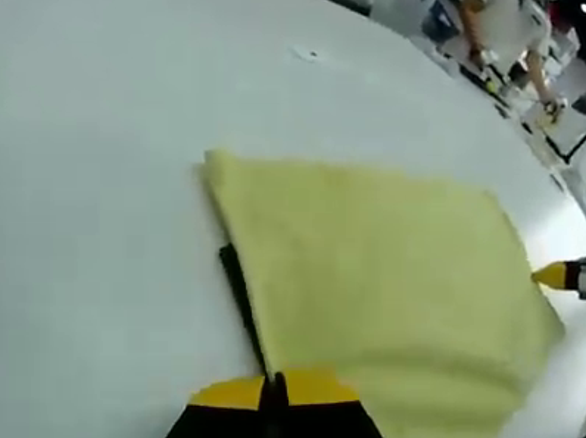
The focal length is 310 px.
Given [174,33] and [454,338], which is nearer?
[454,338]

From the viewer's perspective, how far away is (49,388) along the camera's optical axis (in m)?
0.079

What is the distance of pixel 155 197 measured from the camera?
15.2cm

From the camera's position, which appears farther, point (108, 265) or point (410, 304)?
point (410, 304)

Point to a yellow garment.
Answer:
(383, 279)

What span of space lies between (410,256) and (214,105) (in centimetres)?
17.7

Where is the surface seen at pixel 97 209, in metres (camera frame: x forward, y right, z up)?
(0.133, -0.096, 0.006)

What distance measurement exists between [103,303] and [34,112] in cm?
14.8

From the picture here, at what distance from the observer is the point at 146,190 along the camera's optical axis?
152mm

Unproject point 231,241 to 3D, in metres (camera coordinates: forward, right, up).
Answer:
(0.155, -0.031, -0.011)

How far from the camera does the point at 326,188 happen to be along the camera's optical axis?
20.3 centimetres

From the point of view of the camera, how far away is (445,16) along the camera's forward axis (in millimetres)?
2529

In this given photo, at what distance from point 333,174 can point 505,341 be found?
0.196 meters

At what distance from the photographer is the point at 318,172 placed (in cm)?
21.3

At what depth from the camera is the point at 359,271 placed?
0.548 ft

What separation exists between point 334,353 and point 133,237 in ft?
0.356

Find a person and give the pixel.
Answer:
(508, 24)

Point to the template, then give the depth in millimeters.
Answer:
(240, 309), 137 millimeters

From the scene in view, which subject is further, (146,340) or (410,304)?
(410,304)

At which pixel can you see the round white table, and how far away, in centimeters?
[44, 177], 12.8 centimeters

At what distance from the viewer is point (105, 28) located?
0.781 feet
